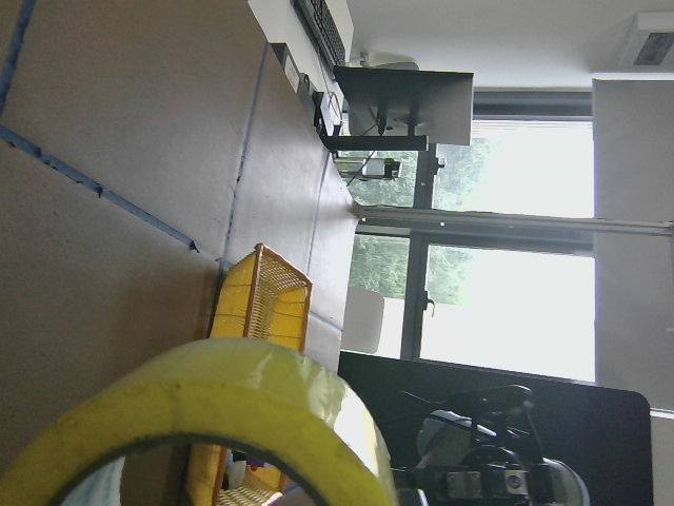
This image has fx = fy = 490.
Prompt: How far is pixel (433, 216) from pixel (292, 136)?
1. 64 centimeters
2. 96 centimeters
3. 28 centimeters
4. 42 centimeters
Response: 1. 64 centimeters

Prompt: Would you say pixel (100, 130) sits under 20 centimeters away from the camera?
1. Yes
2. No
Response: 2. No

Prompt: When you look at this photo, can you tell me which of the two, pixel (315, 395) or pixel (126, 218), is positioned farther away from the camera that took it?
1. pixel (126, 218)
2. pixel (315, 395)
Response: 1. pixel (126, 218)

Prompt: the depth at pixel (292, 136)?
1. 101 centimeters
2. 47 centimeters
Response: 1. 101 centimeters

